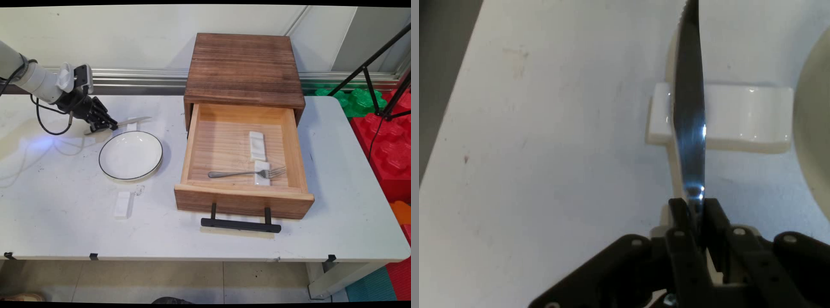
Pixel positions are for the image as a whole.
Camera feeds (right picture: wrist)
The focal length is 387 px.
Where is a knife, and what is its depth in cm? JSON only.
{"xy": [688, 110], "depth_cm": 17.6}
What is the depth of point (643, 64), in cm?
24.5
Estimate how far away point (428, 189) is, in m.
0.249
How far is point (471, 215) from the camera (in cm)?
24.0
